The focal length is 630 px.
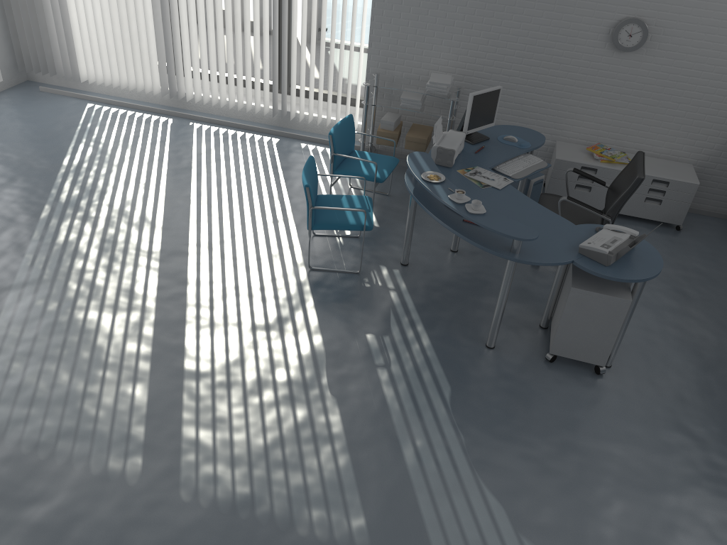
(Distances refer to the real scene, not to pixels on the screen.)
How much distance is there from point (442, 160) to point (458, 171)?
14 cm

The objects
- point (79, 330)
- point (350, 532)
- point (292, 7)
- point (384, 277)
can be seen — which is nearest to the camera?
point (350, 532)

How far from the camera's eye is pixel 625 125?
5.79 m

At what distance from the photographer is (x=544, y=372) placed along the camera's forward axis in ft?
13.2

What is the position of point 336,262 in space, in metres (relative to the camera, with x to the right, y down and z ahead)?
(-0.21, -0.07, 4.86)

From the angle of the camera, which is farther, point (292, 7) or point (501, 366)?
point (292, 7)

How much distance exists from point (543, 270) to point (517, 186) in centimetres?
89

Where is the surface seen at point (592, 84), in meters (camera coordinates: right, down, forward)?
(2.06, -1.70, 5.67)

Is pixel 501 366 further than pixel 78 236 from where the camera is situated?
No

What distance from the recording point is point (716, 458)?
140 inches

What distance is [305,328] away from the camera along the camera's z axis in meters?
4.19

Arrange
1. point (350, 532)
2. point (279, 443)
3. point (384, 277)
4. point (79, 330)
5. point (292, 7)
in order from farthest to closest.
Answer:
point (292, 7), point (384, 277), point (79, 330), point (279, 443), point (350, 532)

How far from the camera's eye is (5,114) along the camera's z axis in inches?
261

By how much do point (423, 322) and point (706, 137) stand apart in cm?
336

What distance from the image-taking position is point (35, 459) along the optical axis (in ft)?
10.5

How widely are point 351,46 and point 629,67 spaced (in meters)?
2.56

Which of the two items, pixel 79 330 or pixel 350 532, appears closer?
pixel 350 532

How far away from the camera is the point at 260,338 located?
408cm

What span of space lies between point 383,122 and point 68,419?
383 cm

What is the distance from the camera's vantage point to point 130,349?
3.90 meters

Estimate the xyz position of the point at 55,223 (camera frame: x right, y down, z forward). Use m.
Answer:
(-2.44, -0.39, 4.99)

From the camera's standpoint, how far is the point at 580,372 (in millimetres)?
4062

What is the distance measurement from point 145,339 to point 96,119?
12.2 ft
